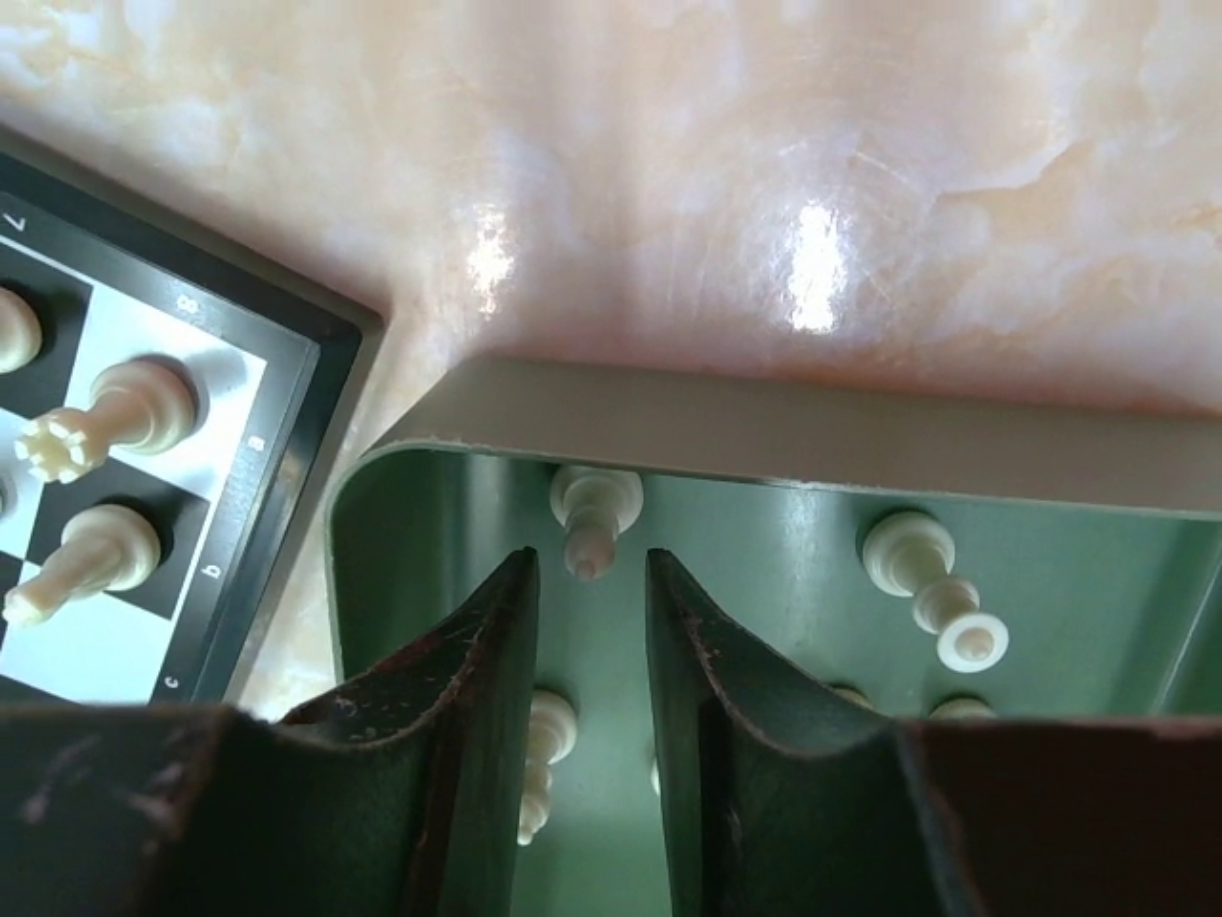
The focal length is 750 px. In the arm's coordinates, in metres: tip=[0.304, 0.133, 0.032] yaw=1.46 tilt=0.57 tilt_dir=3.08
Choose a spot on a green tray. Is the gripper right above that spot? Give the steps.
Green tray: pixel (1024, 501)
Going straight down, the gripper lands at: (592, 566)
Offset right in the picture ≈ 0.059 m
Offset up in the picture ≈ 0.031 m
Picture right, in the arm's axes = (cos(yaw), sin(yaw)) = (cos(1.46), sin(1.46)) = (0.111, 0.994)
Picture up, in the arm's axes = (-sin(yaw), cos(yaw)) = (-0.994, 0.111)
Move = offset right × picture right + offset up × picture up = 0.059 × (0.111, 0.994) + 0.031 × (-0.994, 0.111) = (-0.024, 0.062) m
New position = tip + move = (0.304, 0.133) + (-0.024, 0.062) = (0.280, 0.195) m
Length of the move = √((-0.024)² + 0.062²) = 0.066 m
Lined up (within 0.02 m)? 0.066 ≥ 0.02, so no
